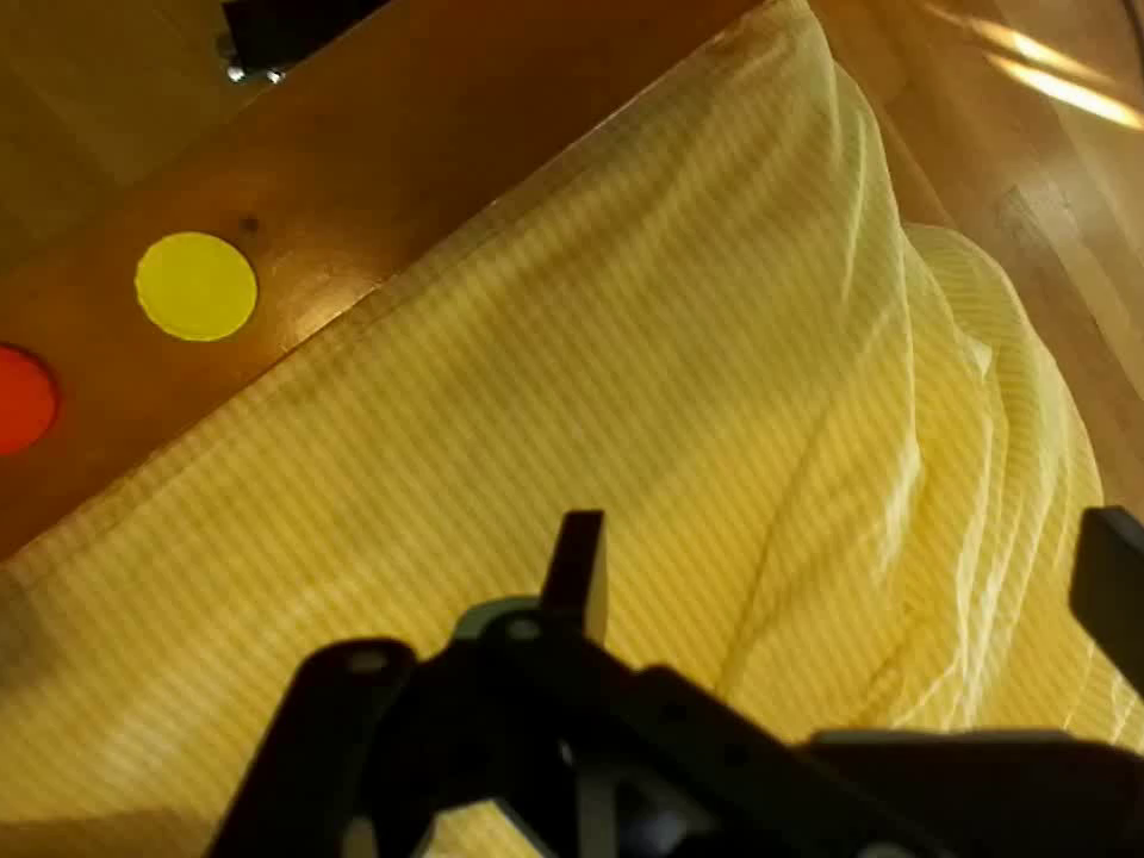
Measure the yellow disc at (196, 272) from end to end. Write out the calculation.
Physical size: about 4.4 cm
Endpoints: (196, 232), (196, 341)
Size in pixels = 341 - 232 = 109 px
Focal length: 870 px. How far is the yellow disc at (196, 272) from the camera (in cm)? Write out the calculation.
Distance from the camera = focal length * physical size / size in pixels = 870 * 4.4 / 109 = 35.1 cm
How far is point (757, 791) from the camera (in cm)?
8.0
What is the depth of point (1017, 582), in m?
0.479
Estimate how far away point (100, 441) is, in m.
0.359
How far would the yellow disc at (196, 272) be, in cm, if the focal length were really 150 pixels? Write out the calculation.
Distance from the camera = focal length * physical size / size in pixels = 150 * 4.4 / 109 = 6.1 cm
